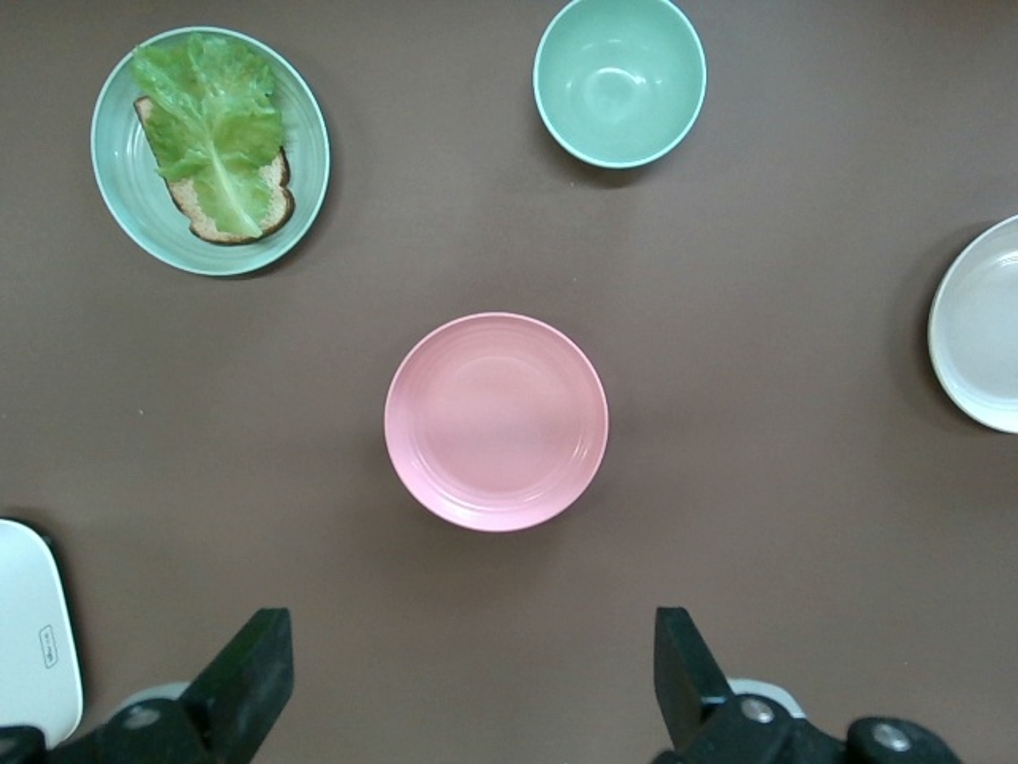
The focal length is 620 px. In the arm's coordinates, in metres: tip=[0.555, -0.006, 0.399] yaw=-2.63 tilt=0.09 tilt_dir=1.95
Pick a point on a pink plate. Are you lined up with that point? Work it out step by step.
Pink plate: pixel (497, 406)
Where the gripper would land: (507, 379)
Gap right in the image ≈ -0.010 m
Gap up in the image ≈ -0.024 m
Image right, in the arm's axes = (cos(yaw), sin(yaw)) = (cos(-2.63), sin(-2.63)) = (-0.872, -0.490)
Image up, in the arm's axes = (-sin(yaw), cos(yaw)) = (0.490, -0.872)
Move = gap right · image right + gap up · image up = -0.010 · (-0.872, -0.490) + (-0.024) · (0.490, -0.872) = (-0.003, 0.026) m
Goal = tip + move = (0.555, -0.006) + (-0.003, 0.026) = (0.552, 0.020) m
Length of the move = √((-0.003)² + 0.026²) = 0.026 m
Lined up (within 0.02 m)? 0.026 ≥ 0.02, so no
